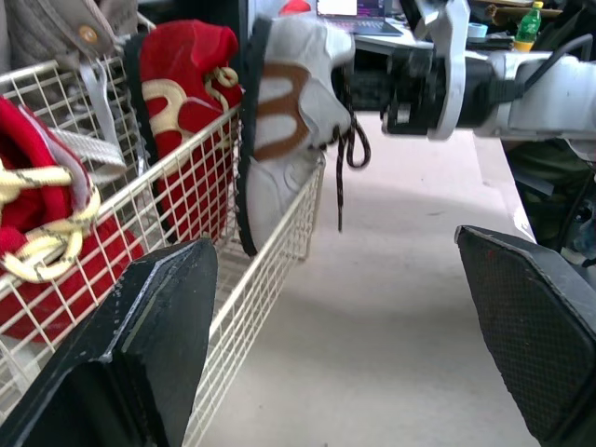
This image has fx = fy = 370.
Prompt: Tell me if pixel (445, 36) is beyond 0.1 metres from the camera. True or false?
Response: true

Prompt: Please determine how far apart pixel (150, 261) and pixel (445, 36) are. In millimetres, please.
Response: That's roughly 229 millimetres.

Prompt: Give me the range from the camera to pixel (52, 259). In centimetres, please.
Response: I'd say 14.0 centimetres.

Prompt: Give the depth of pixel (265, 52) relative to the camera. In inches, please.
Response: Its depth is about 8.7 inches.

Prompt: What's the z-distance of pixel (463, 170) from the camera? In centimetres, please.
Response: Close to 50.3 centimetres.

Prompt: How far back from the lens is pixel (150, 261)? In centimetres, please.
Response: 7.5 centimetres from the camera.

